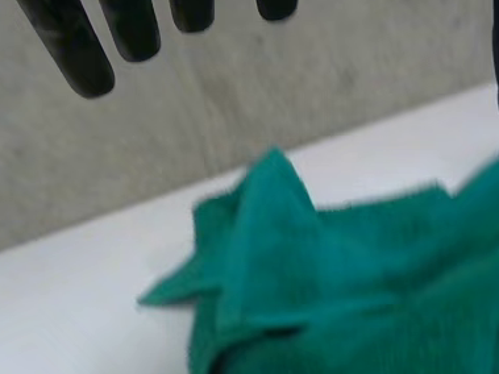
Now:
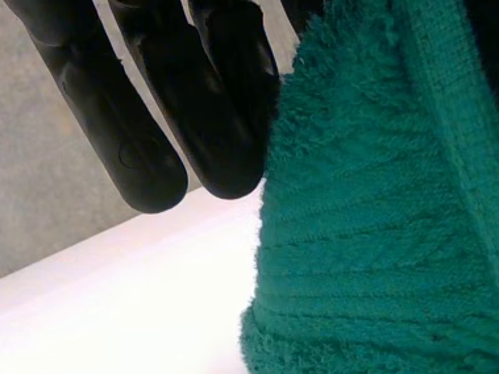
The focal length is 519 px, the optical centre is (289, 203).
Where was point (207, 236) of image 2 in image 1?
[58, 308]
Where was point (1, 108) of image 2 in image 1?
out of view
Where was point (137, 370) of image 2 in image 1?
out of view
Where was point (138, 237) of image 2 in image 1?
out of view
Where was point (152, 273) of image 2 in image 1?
out of view
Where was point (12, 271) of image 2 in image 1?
out of view
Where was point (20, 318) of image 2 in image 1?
out of view
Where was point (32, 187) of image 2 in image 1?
out of view
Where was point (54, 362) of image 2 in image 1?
out of view
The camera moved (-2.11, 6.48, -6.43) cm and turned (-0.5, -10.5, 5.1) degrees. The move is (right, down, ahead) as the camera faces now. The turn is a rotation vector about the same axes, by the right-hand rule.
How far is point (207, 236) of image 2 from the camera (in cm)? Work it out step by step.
In image 1: (58, 308)
Lens distortion: small
With the camera's turn undone = (58, 308) rotated by (0.5, 10.5, -5.1) degrees = (174, 312)
Shift in y = 312 - 236 = 76 px
Pixels from centre = 312 - 203 = 109 px
Depth = (focal length * move down - pixels from centre * move ahead) / shift = (519 * 6.48 - 109 * (-6.43)) / 76 = (3363.12 - (-700.87)) / 76 = 4063.99 / 76 = 53.5 cm
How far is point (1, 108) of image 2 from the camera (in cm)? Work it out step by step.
In image 1: out of view, so can't triangulate
Depth: about 62.7 cm
